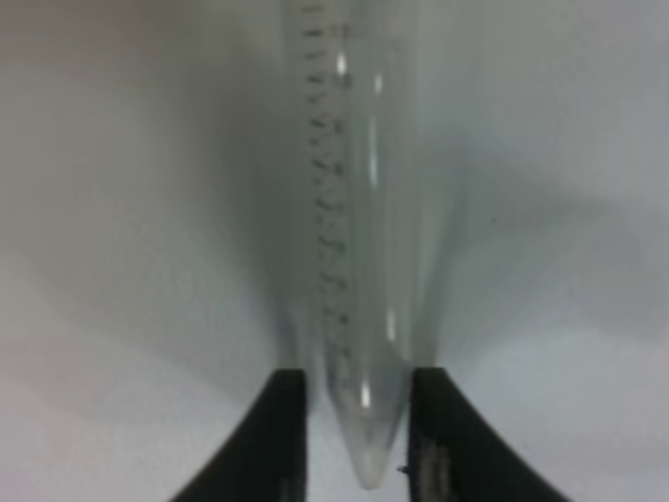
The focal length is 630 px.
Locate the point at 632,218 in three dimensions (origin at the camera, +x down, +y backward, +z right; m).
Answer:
(-0.006, -0.117, 0.054)

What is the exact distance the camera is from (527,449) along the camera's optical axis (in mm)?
135

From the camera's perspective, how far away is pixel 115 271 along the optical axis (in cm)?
12.1

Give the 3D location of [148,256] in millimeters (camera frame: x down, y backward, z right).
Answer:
(1, -120, -35)

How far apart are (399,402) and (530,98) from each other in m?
0.063

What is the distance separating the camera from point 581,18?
0.106 meters

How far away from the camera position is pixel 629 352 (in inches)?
4.99

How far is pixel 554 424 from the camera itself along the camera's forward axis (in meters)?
0.132

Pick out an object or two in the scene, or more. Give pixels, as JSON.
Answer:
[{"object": "test tube", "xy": [356, 189]}]

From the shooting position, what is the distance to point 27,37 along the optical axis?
107 millimetres

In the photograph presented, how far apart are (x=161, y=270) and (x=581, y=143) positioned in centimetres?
8.0

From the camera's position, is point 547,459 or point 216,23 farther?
point 547,459

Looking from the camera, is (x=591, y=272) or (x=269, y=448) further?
(x=591, y=272)

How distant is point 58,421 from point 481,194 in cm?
9.7

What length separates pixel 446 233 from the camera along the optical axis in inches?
4.66

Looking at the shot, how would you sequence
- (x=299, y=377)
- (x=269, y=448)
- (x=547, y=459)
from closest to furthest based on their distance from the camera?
(x=269, y=448) < (x=299, y=377) < (x=547, y=459)

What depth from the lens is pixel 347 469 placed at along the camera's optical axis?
13.5cm

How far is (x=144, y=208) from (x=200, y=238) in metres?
0.011
